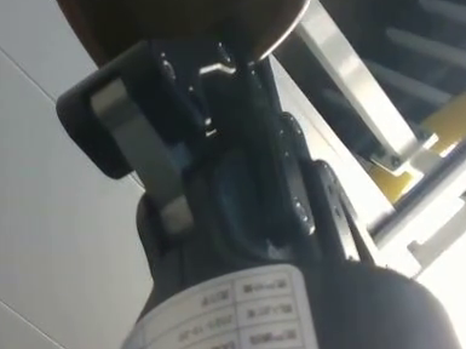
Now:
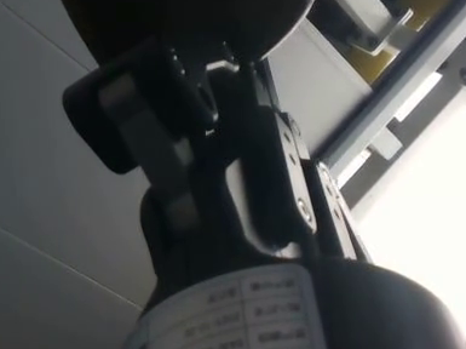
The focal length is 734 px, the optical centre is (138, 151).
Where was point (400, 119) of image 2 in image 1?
[420, 242]
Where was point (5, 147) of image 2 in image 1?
[27, 227]
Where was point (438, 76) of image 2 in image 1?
[461, 203]
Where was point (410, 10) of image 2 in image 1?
[435, 134]
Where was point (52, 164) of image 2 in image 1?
[71, 248]
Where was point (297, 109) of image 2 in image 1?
hidden
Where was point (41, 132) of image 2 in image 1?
[64, 216]
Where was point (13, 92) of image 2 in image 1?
[43, 174]
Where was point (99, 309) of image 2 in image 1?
out of view
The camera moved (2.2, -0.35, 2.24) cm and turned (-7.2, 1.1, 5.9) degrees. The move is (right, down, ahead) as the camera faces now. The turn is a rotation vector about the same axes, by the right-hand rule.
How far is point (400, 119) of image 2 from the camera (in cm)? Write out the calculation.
Match in image 1: (420, 242)
Lens distortion: small
Without the rotation = (420, 242) rotated by (7.2, -1.1, -5.9) degrees = (406, 121)
Shift in x = 406 − 400 = 6 px, too small to triangulate
Depth by eye ≈ 201.0 cm
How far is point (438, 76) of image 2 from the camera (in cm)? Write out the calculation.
Match in image 1: (461, 203)
Lens distortion: small
Without the rotation = (461, 203) rotated by (7.2, -1.1, -5.9) degrees = (444, 78)
Shift in x = 444 − 438 = 6 px, too small to triangulate
Depth by eye ≈ 196.3 cm
